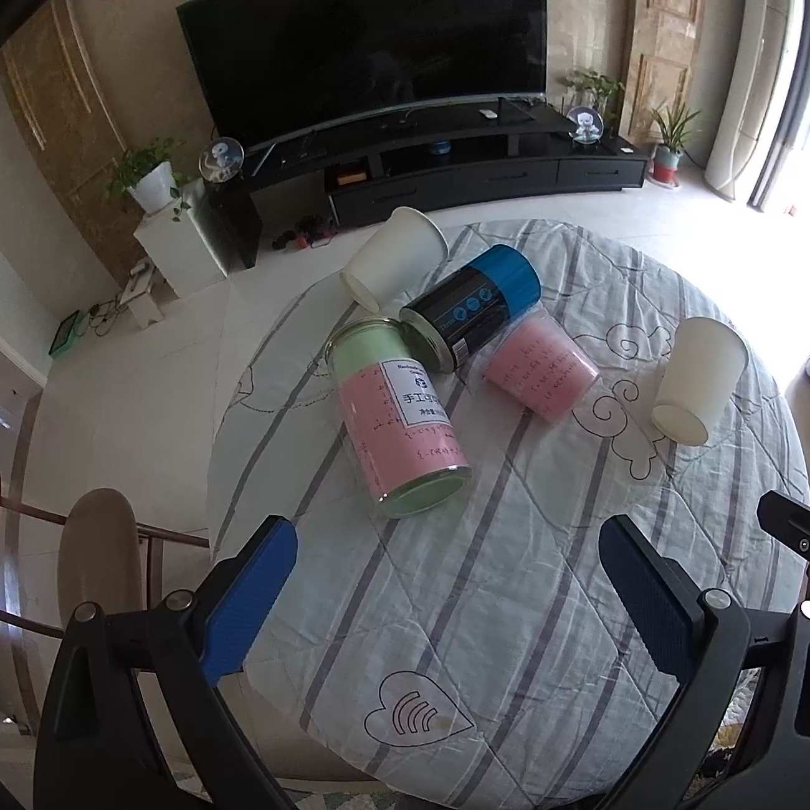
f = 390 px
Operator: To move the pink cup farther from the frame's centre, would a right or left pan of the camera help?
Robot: left
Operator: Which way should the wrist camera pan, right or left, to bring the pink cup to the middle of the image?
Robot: right
